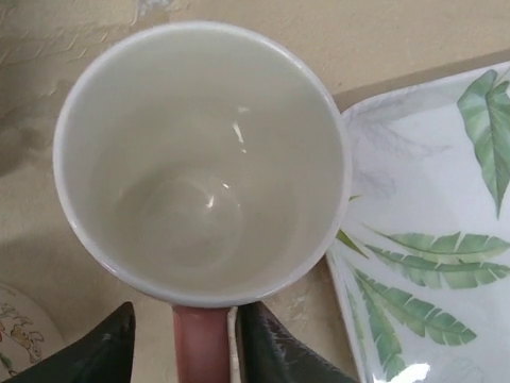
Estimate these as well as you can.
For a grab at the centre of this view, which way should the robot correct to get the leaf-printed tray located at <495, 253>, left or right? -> Right.
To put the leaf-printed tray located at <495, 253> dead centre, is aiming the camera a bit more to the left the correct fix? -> No.
